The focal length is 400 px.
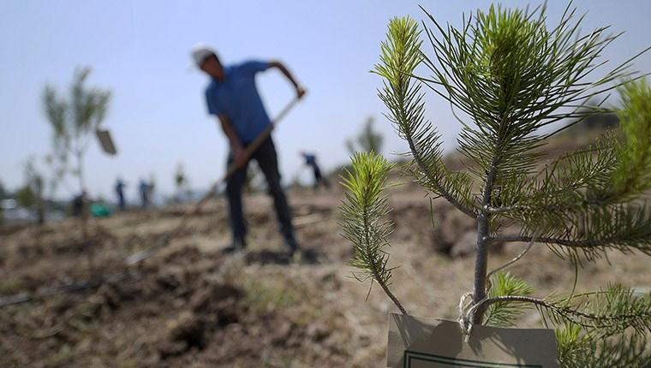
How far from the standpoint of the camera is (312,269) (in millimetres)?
3865

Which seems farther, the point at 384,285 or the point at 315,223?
the point at 315,223

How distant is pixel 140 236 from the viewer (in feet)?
22.7

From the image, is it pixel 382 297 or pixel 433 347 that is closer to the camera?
pixel 433 347

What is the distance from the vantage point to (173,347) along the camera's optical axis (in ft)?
7.18

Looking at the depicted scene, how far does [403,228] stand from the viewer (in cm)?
557

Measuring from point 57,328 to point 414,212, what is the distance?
499 centimetres

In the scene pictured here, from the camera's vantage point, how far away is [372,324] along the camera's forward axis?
251cm

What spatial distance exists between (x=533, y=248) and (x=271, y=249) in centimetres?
283

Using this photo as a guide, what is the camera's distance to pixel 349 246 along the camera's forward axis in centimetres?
481

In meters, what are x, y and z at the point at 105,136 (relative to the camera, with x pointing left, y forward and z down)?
(1.85, 3.38, -0.40)

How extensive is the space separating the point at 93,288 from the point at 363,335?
2617 mm

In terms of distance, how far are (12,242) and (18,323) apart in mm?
6705

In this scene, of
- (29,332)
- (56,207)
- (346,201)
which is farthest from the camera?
(56,207)

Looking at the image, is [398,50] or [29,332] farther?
[29,332]

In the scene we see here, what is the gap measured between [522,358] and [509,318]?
12.6 inches

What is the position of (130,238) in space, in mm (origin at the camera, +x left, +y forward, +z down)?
(3300, 6789, 921)

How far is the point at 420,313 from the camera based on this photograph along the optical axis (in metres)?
2.70

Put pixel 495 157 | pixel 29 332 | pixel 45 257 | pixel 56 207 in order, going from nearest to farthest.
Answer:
pixel 495 157, pixel 29 332, pixel 45 257, pixel 56 207

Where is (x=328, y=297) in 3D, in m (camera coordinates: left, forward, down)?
(-0.02, 3.00, 0.85)

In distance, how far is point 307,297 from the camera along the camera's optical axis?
2.88 m

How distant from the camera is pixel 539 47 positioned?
0.64 m

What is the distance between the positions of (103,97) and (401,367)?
4596 mm
